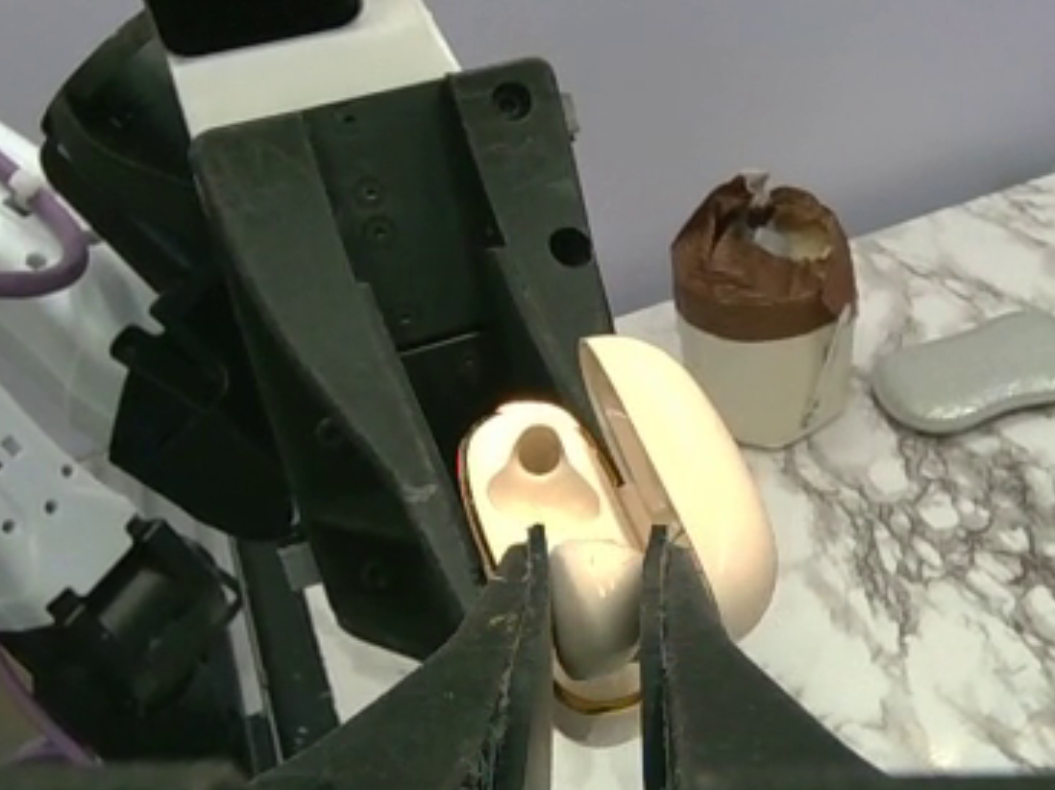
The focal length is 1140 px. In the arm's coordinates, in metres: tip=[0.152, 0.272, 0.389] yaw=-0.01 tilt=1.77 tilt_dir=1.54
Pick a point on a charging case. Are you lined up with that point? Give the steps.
Charging case: pixel (534, 471)
Spot straight below the gripper: (608, 580)
Offset right in the image ~ -0.013 m
Offset up in the image ~ 0.031 m
Image right, in the arm's axes = (cos(yaw), sin(yaw)) = (cos(-0.01), sin(-0.01)) = (1.000, -0.010)
Image up, in the arm's axes = (-sin(yaw), cos(yaw)) = (0.010, 1.000)
Move = offset right * image right + offset up * image up = -0.013 * (1.000, -0.010) + 0.031 * (0.010, 1.000) = (-0.013, 0.031) m
Goal = tip + move = (0.152, 0.272) + (-0.013, 0.031) = (0.139, 0.303) m
Length of the move = sqrt((-0.013)**2 + 0.031**2) = 0.034 m
Lined up (within 0.02 m)? 0.034 >= 0.02, so no
